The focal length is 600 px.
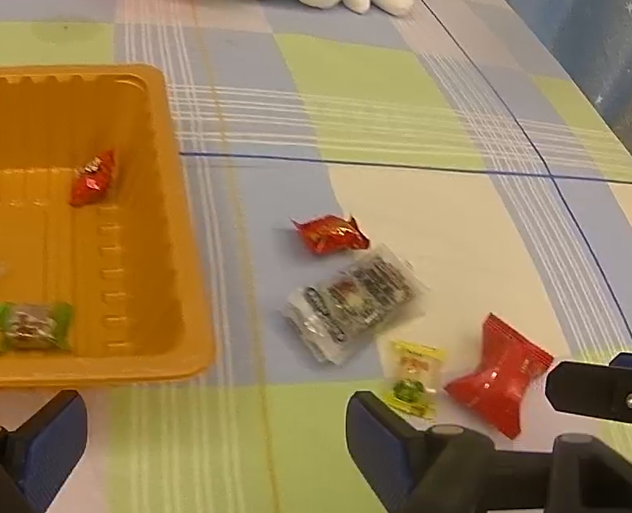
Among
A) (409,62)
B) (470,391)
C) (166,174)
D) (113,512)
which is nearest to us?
(113,512)

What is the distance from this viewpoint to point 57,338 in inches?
10.94

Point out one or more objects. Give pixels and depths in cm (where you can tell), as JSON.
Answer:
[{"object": "orange tray", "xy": [145, 103], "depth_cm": 33.6}, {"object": "small red candy", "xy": [329, 233], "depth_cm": 36.7}, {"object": "larger red packet", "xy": [500, 373], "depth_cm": 31.9}, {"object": "yellow-green candy", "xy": [415, 375], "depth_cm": 32.6}, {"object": "clear dark packet", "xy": [351, 311]}]

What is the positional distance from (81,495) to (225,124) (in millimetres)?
285

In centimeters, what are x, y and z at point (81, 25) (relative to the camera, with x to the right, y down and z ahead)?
(-20.4, -21.0, 47.5)

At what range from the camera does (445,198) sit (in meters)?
0.45

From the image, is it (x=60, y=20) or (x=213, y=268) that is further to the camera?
(x=60, y=20)

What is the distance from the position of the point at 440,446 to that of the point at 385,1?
615 mm

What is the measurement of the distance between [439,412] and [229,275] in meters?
0.15

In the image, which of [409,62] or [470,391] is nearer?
[470,391]

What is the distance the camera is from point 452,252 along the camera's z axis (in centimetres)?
41.3

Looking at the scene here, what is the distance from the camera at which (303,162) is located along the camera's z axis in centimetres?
42.9

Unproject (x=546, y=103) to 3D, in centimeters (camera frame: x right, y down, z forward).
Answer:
(25.7, -16.4, 60.5)

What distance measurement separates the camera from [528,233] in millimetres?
454

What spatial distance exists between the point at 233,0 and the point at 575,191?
1.253ft

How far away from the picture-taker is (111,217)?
34.7 cm

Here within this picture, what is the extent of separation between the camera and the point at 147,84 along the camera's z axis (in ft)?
1.11

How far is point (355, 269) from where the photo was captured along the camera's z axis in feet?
1.15
